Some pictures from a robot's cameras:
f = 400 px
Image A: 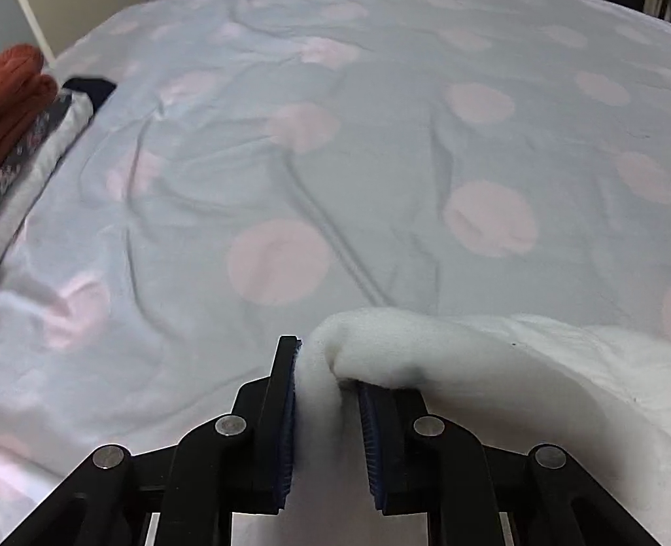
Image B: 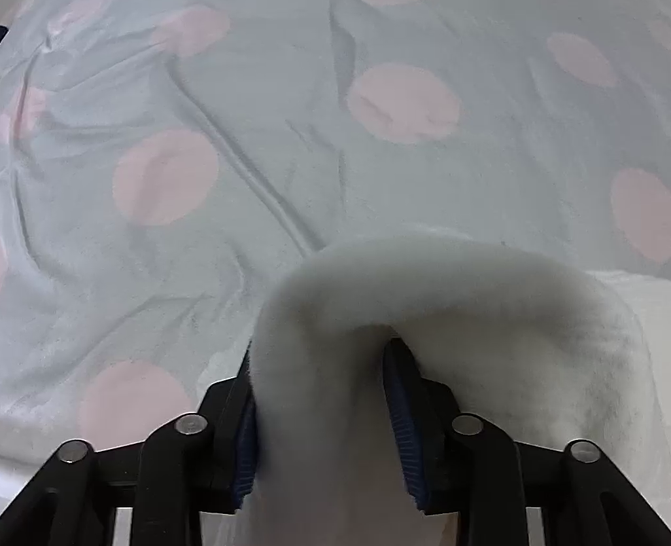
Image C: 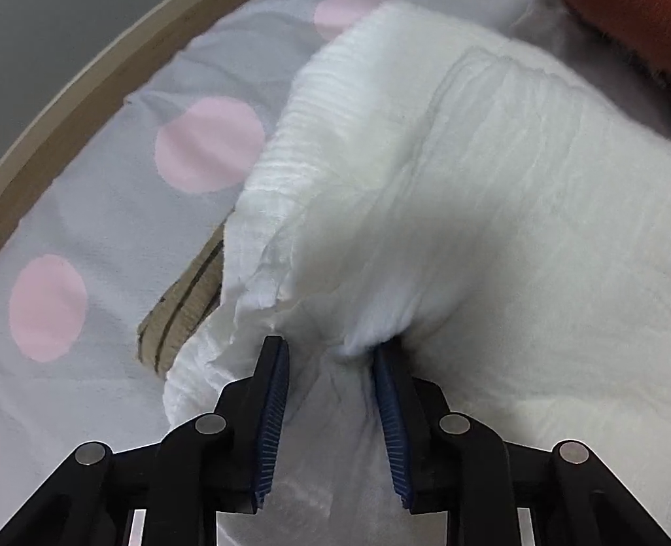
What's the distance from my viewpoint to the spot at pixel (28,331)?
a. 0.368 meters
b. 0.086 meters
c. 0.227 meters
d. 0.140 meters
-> c
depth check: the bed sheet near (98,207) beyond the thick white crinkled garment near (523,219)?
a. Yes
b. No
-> a
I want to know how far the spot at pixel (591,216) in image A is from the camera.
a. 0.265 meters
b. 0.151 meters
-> a
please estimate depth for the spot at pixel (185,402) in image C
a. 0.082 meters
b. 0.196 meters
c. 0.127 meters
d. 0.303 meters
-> c
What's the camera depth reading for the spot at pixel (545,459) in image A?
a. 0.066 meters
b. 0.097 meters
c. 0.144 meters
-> a
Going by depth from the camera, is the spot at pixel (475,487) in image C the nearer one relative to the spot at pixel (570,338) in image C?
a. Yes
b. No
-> a
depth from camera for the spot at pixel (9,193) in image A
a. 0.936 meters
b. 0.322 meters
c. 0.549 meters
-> b
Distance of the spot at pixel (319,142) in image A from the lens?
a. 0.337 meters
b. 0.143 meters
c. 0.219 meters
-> a
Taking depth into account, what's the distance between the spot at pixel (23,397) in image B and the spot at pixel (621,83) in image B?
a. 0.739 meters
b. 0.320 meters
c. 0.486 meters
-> c
